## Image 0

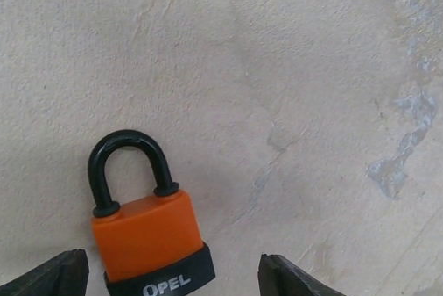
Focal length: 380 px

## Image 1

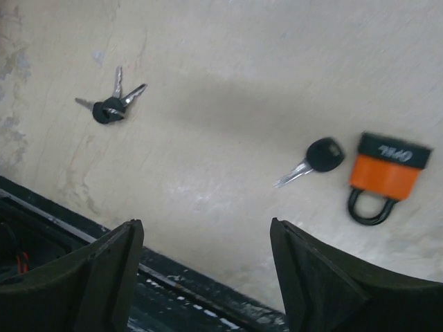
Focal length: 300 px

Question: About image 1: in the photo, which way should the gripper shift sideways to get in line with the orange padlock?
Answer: Right

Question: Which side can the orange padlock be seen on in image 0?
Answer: Left

